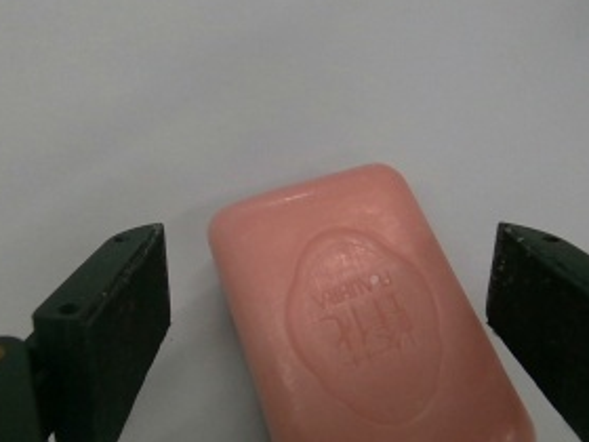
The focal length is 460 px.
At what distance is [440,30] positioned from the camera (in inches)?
6.88

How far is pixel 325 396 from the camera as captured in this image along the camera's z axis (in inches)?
3.60

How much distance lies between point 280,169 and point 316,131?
19mm

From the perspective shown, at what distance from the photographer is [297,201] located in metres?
0.110

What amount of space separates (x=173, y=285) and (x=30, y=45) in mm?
107

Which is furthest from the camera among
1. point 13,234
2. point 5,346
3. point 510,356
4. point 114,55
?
point 114,55

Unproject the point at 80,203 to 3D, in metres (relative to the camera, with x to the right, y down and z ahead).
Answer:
(-0.065, -0.005, 0.135)

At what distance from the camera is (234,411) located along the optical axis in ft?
0.374

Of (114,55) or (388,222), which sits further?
(114,55)

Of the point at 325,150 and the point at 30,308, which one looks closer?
the point at 30,308

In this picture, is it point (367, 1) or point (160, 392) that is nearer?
point (160, 392)

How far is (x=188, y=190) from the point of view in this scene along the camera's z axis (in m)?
0.139

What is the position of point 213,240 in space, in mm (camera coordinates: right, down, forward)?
(-19, 5, 107)

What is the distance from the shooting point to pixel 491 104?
161mm

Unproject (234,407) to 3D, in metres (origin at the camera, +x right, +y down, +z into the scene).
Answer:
(-0.015, 0.047, 0.114)

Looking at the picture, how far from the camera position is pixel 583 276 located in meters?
0.075

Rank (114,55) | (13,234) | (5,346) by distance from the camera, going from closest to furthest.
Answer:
(5,346) → (13,234) → (114,55)

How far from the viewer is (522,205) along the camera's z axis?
0.144 m

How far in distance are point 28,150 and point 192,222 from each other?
0.195 ft

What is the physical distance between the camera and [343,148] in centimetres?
14.9

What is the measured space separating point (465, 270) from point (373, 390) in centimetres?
5.7

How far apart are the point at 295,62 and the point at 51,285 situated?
10.9cm

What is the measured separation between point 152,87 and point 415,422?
13.0cm
